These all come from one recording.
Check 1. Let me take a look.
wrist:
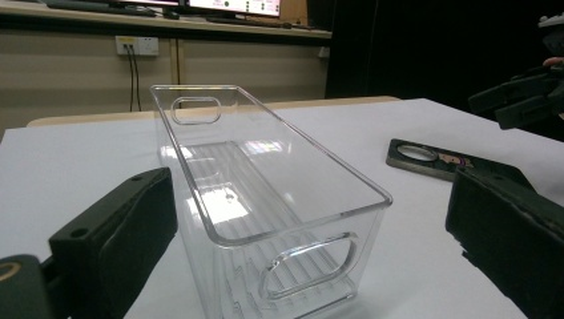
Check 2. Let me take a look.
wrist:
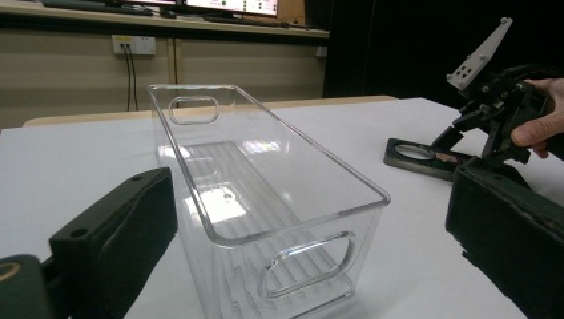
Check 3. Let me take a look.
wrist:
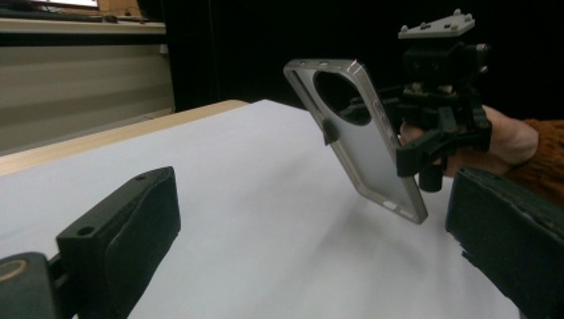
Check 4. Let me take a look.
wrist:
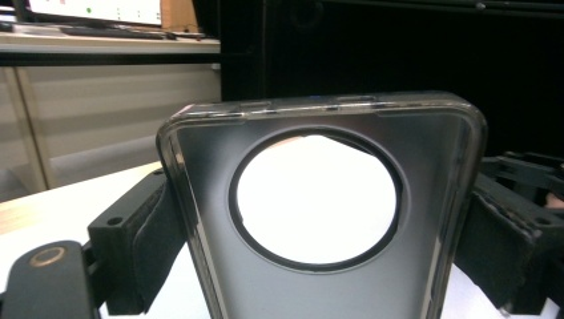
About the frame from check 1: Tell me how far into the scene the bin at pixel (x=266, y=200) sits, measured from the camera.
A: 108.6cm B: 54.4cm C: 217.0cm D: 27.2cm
D

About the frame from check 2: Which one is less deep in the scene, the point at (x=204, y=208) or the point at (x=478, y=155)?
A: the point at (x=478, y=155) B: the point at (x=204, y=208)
B

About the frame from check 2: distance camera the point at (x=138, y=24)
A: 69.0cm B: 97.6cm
B

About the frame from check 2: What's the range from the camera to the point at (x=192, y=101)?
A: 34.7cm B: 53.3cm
A

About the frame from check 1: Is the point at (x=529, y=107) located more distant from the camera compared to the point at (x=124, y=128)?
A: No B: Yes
A

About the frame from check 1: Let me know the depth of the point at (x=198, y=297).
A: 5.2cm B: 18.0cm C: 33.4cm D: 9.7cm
B

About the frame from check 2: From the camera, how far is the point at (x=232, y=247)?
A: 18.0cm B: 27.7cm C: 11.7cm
C

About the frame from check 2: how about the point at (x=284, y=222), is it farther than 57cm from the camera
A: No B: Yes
A

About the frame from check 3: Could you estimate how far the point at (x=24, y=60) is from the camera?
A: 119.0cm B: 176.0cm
A

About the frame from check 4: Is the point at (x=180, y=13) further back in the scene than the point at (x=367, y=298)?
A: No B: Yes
B

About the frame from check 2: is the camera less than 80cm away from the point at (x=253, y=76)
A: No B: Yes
A

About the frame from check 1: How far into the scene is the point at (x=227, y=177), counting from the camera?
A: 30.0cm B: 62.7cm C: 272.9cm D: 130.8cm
A

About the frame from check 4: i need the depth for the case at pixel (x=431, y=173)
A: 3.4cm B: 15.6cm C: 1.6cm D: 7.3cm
D

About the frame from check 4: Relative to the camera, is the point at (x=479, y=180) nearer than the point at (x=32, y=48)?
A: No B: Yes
B

